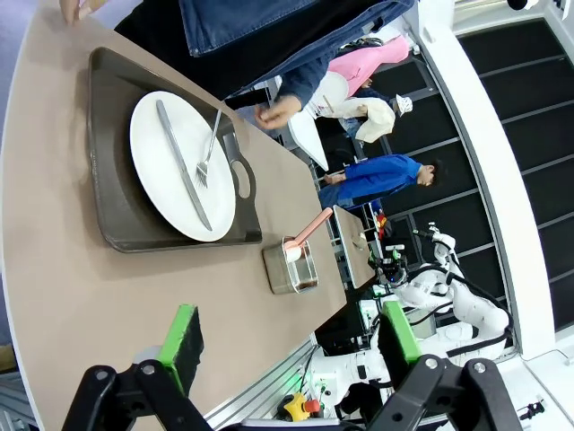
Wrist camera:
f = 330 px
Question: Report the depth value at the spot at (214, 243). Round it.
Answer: The distance between the lens and the spot at (214, 243) is 52 cm.

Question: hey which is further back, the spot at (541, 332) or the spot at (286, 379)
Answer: Of the spot at (541, 332) and the spot at (286, 379), the more remote from the camera is the spot at (541, 332).

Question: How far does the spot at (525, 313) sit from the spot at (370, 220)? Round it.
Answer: The distance separating the spot at (370, 220) and the spot at (525, 313) is roughly 278 cm.

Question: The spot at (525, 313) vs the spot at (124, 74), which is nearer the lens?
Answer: Of the spot at (124, 74) and the spot at (525, 313), the one nearer the lens is the spot at (124, 74).

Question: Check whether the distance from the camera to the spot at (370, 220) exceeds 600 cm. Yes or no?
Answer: No.

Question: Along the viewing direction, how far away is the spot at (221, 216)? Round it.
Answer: The spot at (221, 216) sits 55 cm from the camera.

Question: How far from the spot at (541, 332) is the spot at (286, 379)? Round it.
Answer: The spot at (286, 379) and the spot at (541, 332) are 473 cm apart.

